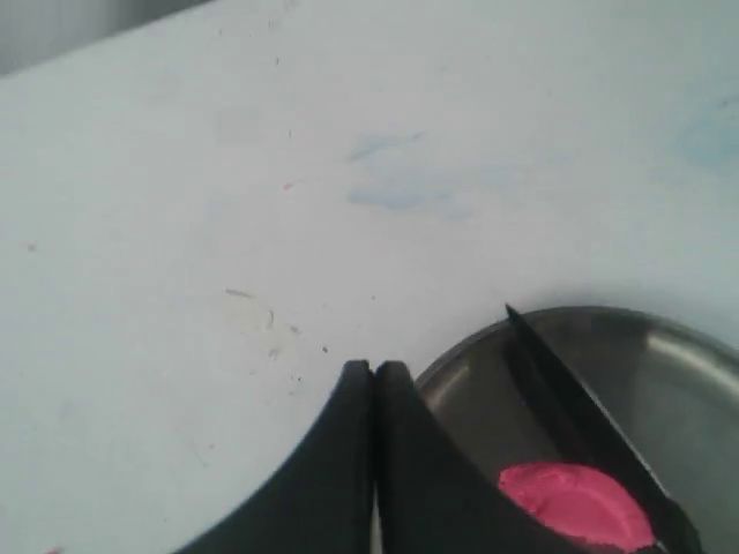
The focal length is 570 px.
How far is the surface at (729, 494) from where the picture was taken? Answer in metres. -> 0.277 metres.
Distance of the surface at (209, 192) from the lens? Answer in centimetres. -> 35.7 centimetres.
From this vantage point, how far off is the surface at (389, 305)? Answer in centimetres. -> 32.6 centimetres.
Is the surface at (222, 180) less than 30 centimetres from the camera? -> No.
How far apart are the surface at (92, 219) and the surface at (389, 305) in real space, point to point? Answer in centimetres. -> 18.5 centimetres.
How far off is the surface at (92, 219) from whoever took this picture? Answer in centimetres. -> 34.3 centimetres.
